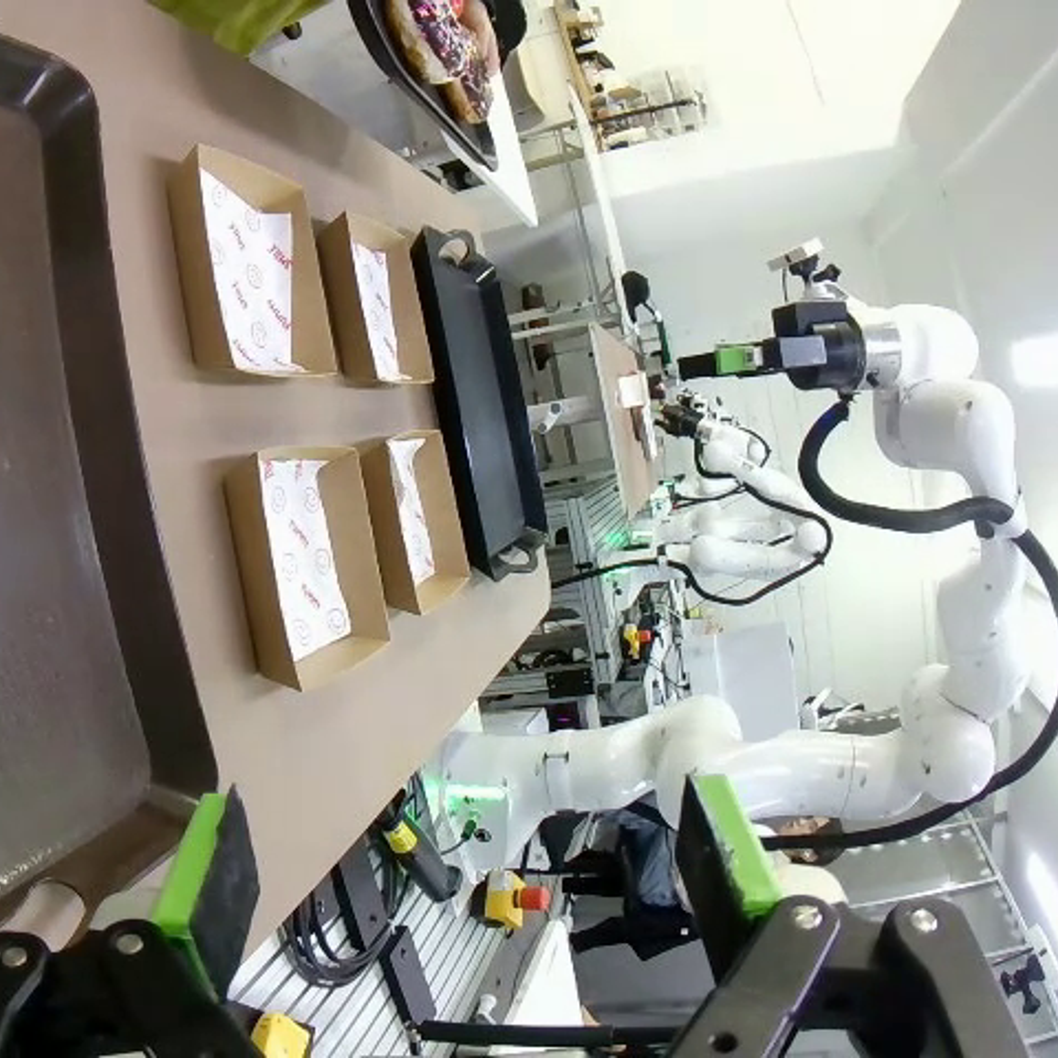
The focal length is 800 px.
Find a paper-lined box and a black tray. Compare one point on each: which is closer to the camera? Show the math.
Paper-lined box: at (247, 254), depth: about 50.9 cm
Black tray: at (452, 331), depth: about 88.1 cm
Comparison: 50.9 < 88.1
Closer to the camera: paper-lined box
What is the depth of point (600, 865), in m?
3.240
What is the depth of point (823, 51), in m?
3.354
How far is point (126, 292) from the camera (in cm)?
39.1
